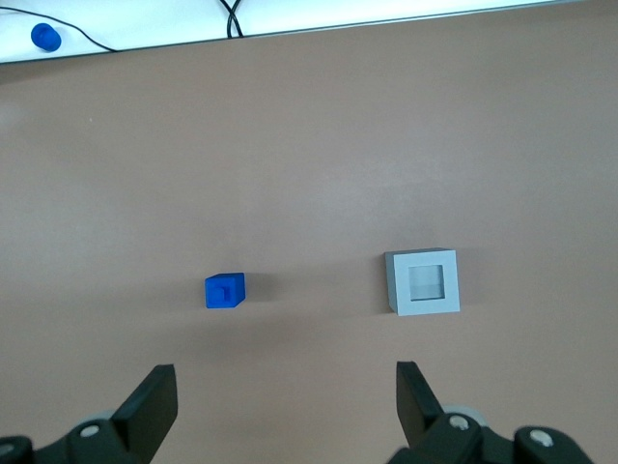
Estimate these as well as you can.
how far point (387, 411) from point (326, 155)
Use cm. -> approx 44.4 centimeters
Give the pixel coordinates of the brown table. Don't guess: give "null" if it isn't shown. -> (310, 155)
